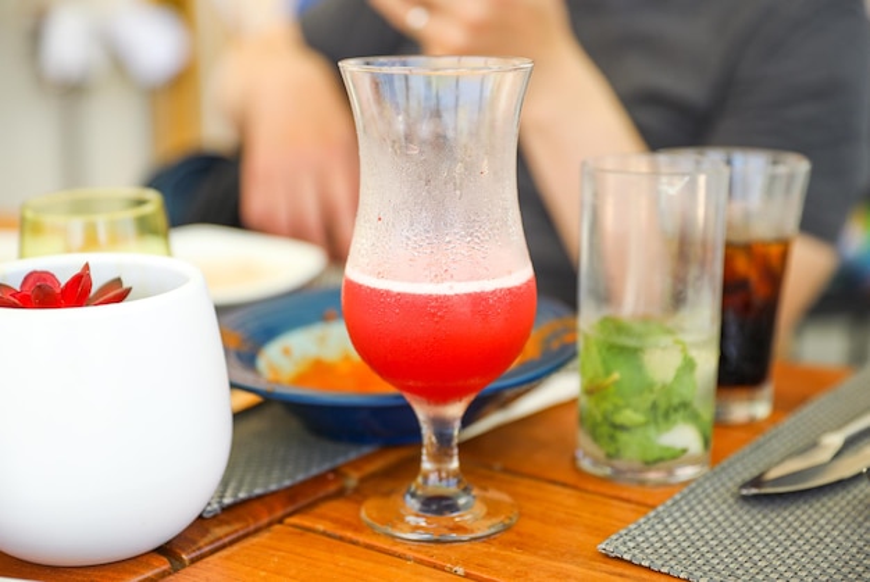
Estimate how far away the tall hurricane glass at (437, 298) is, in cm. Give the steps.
Opposite edges: (436, 57), (443, 542)
Real size ~ 20.2 cm
Size in the image = sqrt((443 - 436)**2 + (542 - 57)**2) = 485 px
Focal length ~ 1930 px
Distance from the camera = focal length * real size / size in the image = 1930 * 20.2 / 485 = 80.4 cm
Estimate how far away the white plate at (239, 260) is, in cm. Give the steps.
Opposite edges: (169, 241), (327, 266)
Real size ~ 10.2 cm
Size in the image = sqrt((327 - 169)**2 + (266 - 241)**2) = 160 px
Distance from the camera = focal length * real size / size in the image = 1930 * 10.2 / 160 = 123.0 cm
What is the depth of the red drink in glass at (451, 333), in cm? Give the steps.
Opposite edges: (342, 316), (536, 312)
Real size ~ 8.1 cm
Size in the image = sqrt((536 - 342)**2 + (316 - 312)**2) = 194 px
Distance from the camera = focal length * real size / size in the image = 1930 * 8.1 / 194 = 80.6 cm
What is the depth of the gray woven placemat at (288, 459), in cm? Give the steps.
Opposite edges: (201, 515), (374, 446)
Real size ~ 8.7 cm
Size in the image = sqrt((374 - 201)**2 + (515 - 446)**2) = 186 px
Distance from the camera = focal length * real size / size in the image = 1930 * 8.7 / 186 = 90.3 cm
